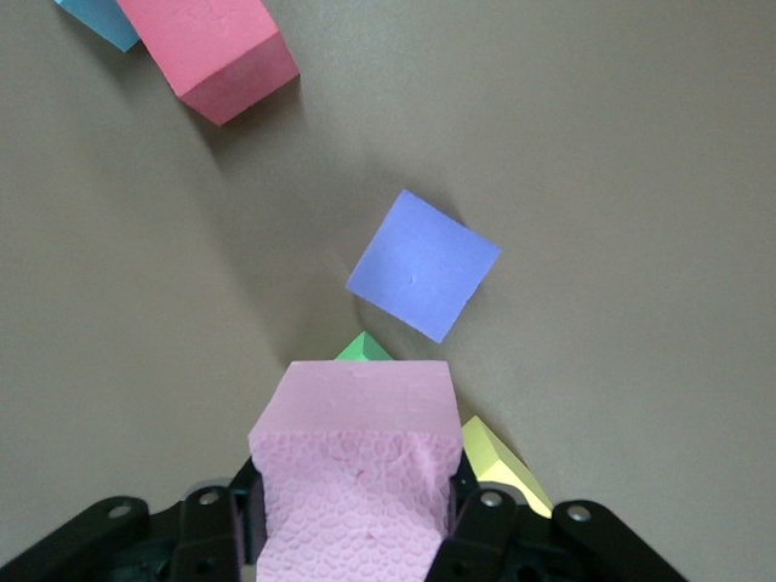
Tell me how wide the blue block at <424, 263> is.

5.9 centimetres or so.

